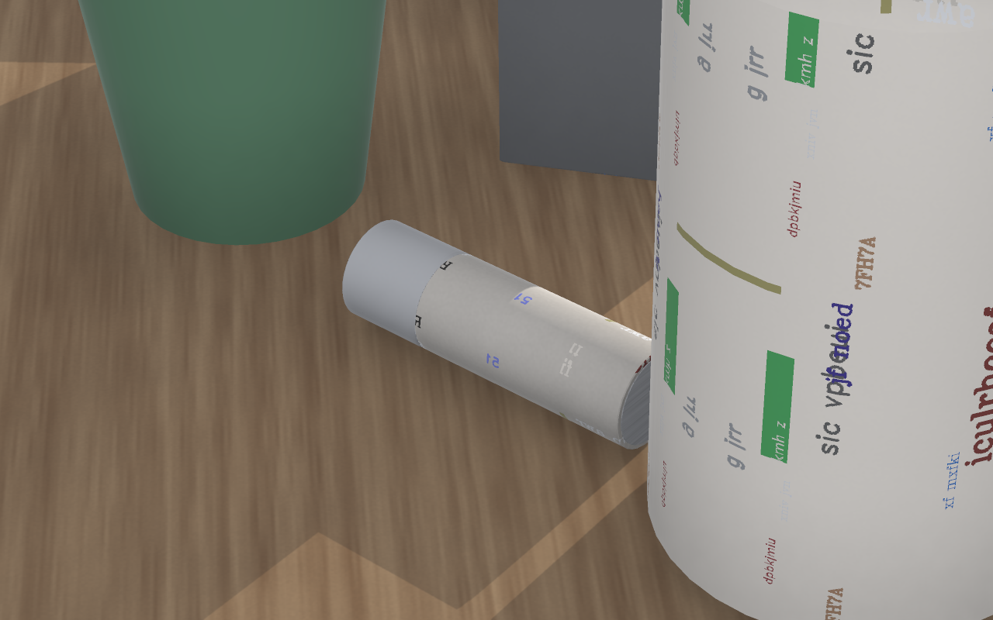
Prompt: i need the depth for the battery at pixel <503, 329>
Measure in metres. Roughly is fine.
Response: 0.50

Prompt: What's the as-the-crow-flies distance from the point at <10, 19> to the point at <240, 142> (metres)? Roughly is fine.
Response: 0.12

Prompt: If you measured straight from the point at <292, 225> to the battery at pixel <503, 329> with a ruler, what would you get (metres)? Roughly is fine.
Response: 0.07

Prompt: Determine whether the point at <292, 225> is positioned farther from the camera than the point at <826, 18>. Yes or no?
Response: Yes.

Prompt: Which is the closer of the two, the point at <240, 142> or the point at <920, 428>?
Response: point at <920, 428>

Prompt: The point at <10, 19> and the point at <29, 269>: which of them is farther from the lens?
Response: point at <10, 19>

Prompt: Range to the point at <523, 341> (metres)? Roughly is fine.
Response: 0.49

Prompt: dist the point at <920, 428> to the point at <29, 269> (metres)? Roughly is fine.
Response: 0.21

